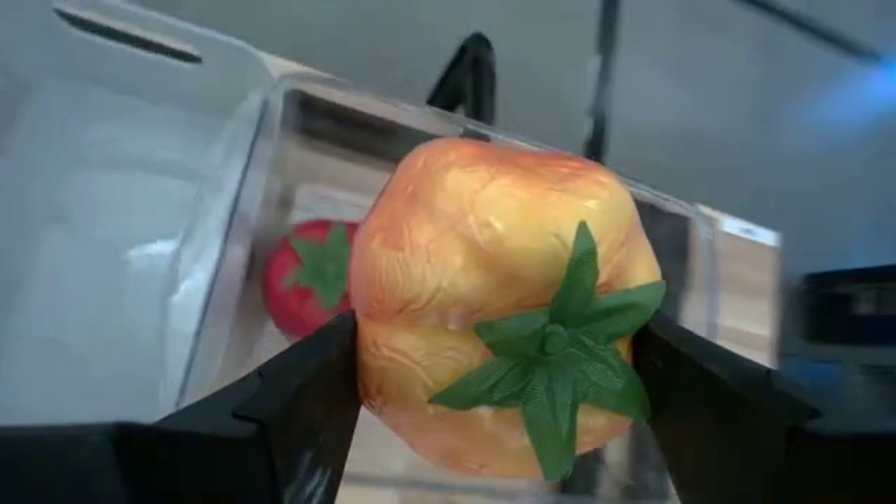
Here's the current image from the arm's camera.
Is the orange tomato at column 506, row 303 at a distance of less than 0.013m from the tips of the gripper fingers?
No
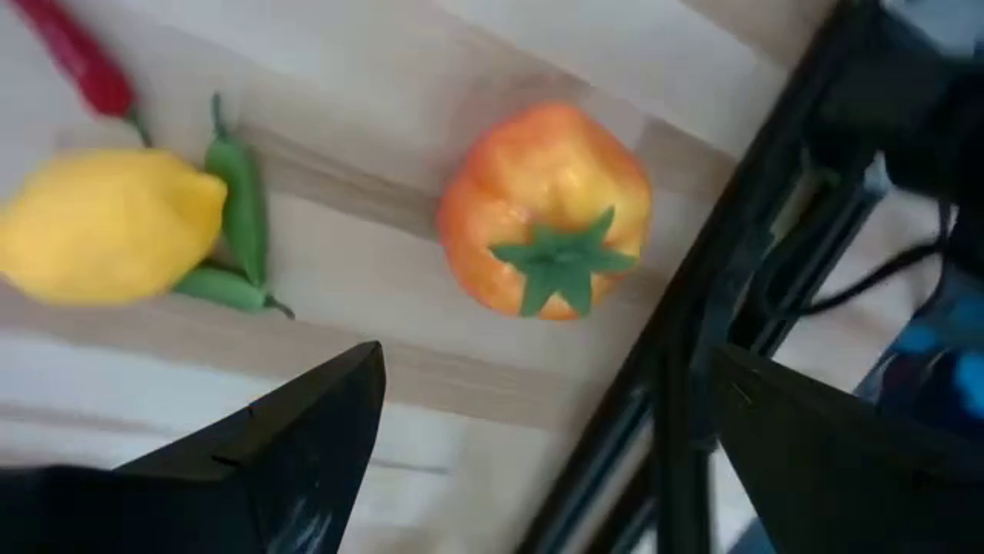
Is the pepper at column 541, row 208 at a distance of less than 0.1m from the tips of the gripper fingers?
Yes
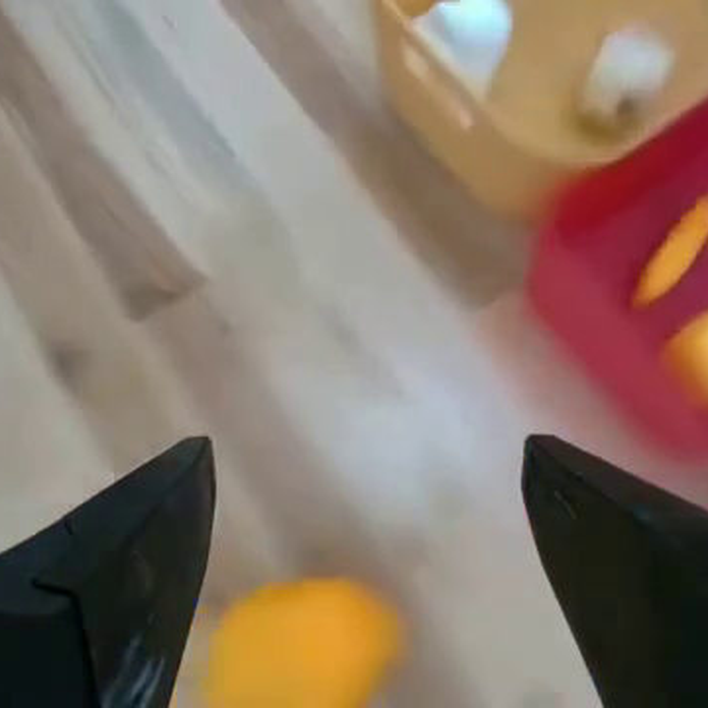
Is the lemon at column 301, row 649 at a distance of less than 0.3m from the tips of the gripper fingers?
Yes
